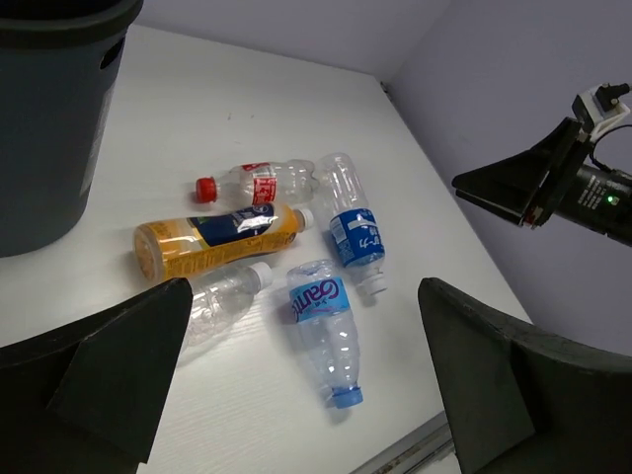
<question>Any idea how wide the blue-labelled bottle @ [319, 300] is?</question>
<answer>2.4 inches</answer>
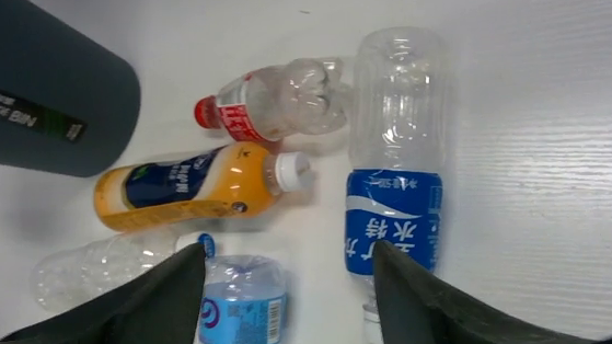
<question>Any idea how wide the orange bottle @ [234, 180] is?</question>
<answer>2.0 inches</answer>
